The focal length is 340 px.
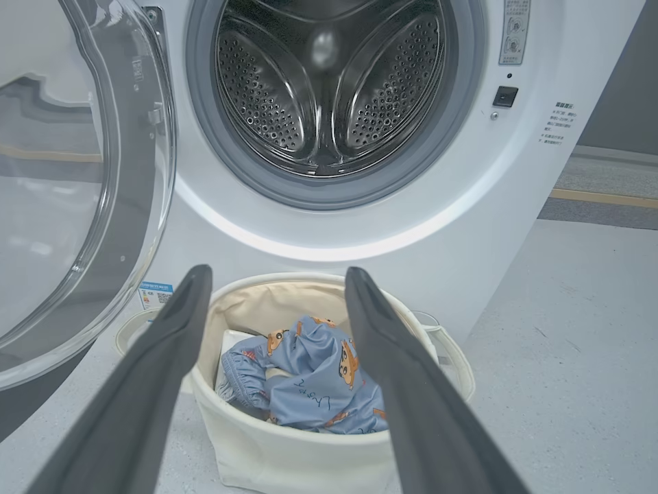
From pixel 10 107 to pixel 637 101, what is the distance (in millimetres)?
1803

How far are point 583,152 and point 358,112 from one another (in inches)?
44.41

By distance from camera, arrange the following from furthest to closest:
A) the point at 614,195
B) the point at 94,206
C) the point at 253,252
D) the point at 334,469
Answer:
the point at 614,195 → the point at 253,252 → the point at 334,469 → the point at 94,206

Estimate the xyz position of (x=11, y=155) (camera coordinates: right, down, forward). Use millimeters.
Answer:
(-242, -71, 223)

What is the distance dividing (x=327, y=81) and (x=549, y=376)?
28.81 inches

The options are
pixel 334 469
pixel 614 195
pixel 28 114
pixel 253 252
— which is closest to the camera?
pixel 28 114

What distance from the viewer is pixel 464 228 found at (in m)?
0.486

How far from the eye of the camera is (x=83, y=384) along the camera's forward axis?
54.7cm

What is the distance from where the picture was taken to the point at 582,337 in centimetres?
78.9

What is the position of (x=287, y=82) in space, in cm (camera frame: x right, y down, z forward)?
(-8.5, -34.3, 68.9)

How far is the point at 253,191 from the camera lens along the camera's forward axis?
1.543 feet

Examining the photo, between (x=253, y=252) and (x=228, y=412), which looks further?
(x=253, y=252)

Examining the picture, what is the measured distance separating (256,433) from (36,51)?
0.385 meters

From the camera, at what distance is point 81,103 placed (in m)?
0.258

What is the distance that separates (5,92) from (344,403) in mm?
420

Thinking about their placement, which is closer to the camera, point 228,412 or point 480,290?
point 228,412

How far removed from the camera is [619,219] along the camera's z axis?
48.95 inches

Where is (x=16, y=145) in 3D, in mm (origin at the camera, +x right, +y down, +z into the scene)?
(-240, -79, 224)

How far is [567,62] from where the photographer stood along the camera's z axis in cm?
35.8

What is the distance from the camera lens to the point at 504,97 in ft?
1.296

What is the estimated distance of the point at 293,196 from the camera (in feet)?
1.558

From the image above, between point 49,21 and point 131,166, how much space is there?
0.128 metres
